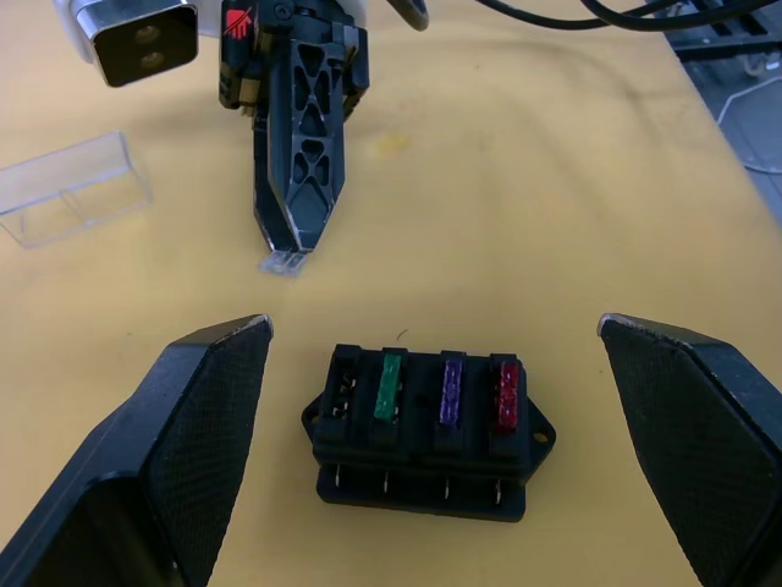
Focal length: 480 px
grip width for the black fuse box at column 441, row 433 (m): 0.046
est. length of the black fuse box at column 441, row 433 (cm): 8.0
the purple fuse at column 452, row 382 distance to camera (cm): 13.7
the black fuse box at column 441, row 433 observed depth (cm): 13.0
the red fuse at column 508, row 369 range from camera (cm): 13.9
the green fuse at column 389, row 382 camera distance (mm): 139
